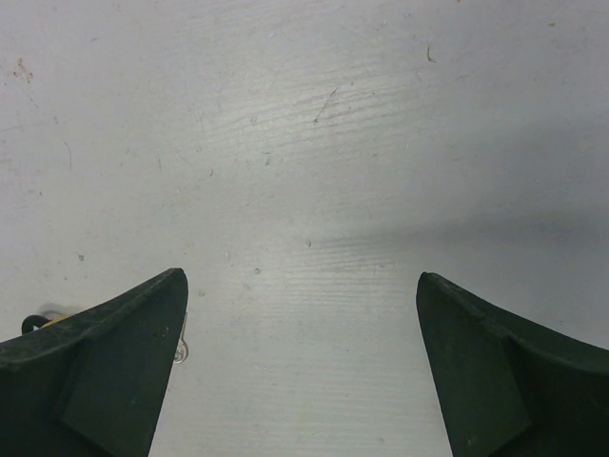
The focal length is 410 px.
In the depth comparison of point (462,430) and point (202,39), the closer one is point (462,430).
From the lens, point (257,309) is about 26.0 centimetres away.
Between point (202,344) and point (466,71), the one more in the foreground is point (466,71).
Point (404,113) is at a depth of 21.3 centimetres.
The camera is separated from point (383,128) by 21.7 centimetres.
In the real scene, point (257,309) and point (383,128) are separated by 13.3 centimetres, point to point.
